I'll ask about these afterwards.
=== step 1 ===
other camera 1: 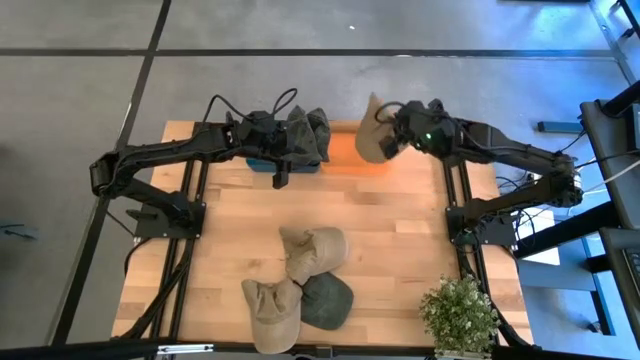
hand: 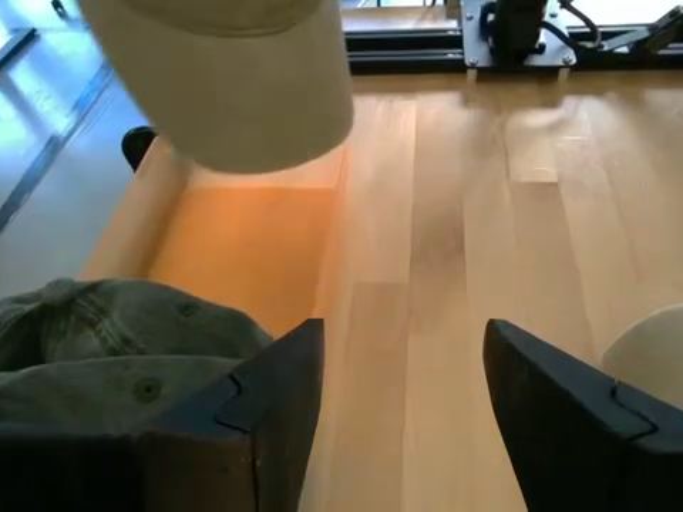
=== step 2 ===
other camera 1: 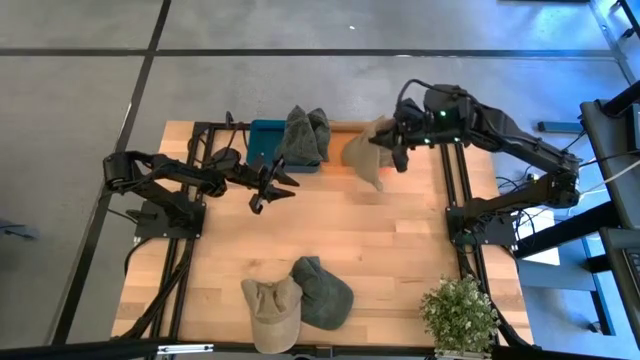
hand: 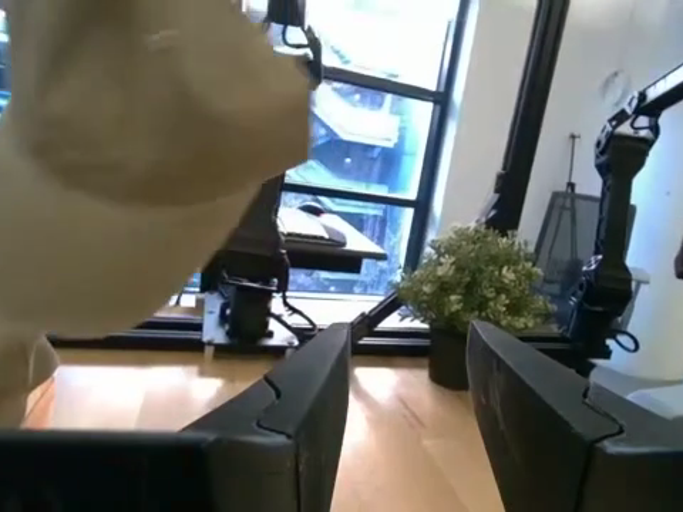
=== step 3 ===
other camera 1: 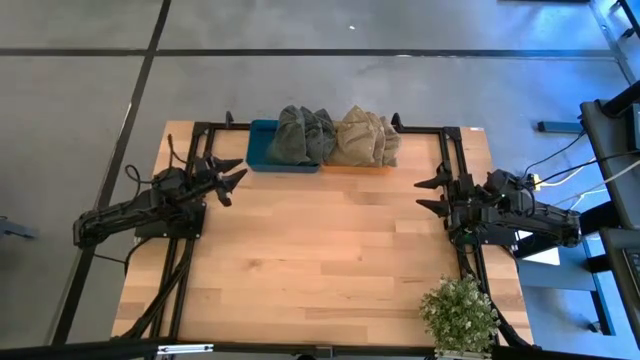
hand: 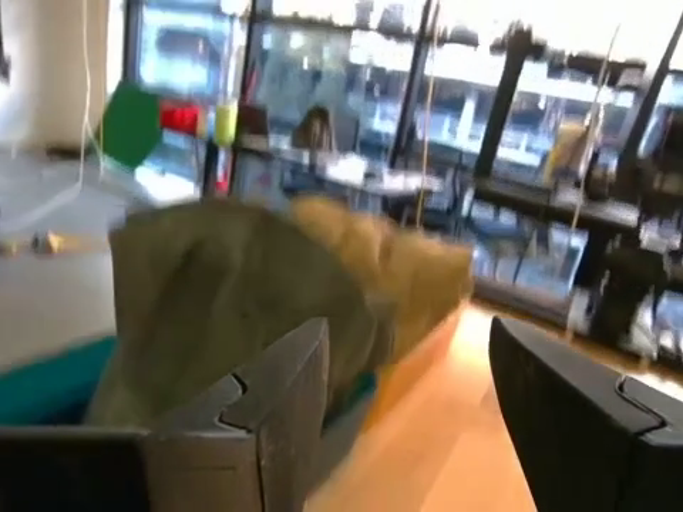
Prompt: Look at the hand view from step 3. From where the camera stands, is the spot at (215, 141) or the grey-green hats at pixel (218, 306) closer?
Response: the grey-green hats at pixel (218, 306)

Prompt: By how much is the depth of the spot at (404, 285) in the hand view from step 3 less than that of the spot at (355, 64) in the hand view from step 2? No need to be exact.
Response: 279 centimeters

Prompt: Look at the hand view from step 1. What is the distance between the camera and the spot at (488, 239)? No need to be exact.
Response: 41 centimeters

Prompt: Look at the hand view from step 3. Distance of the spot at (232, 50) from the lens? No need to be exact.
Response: 409 centimeters

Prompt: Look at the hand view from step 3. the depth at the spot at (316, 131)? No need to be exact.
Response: 263 centimeters

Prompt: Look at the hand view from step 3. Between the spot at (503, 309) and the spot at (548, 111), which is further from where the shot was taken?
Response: the spot at (548, 111)

